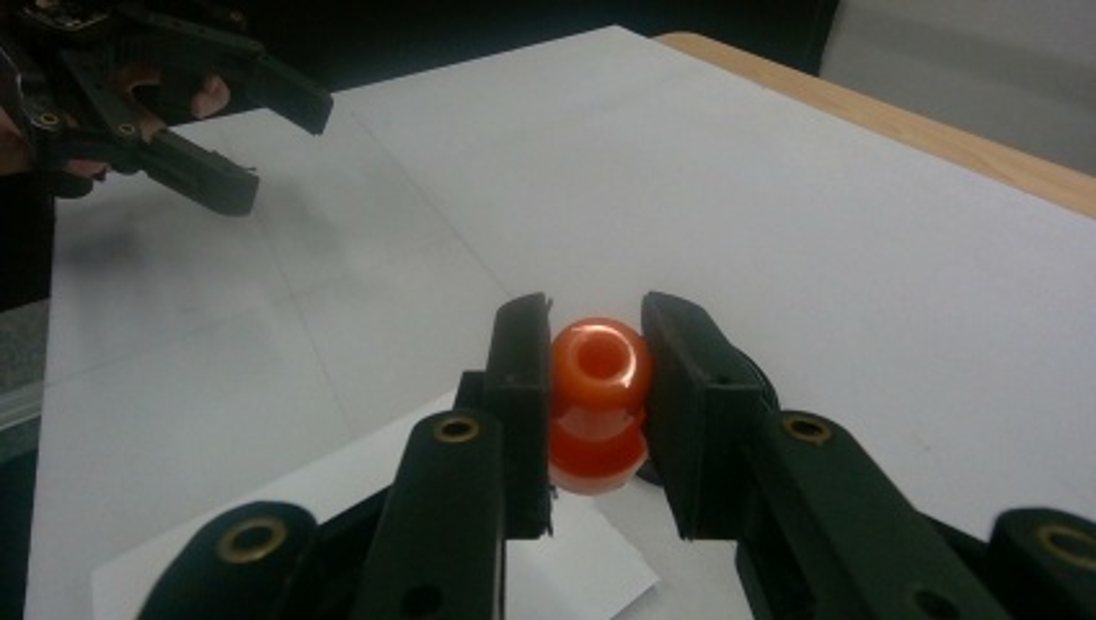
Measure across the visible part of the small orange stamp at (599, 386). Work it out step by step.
Real size ~ 3.0 cm
Opposite edges: (596, 492), (602, 319)
Size in pixels = sqrt((602 - 596)**2 + (492 - 319)**2) = 173 px
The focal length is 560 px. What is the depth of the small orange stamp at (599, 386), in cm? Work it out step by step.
Depth = focal length * real size / size in pixels = 560 * 3.0 / 173 = 9.7 cm
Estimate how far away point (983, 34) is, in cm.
125.7
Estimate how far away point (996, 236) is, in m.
0.299
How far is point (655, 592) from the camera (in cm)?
17.2
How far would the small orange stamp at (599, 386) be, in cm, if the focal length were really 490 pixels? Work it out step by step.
Depth = focal length * real size / size in pixels = 490 * 3.0 / 173 = 8.5 cm
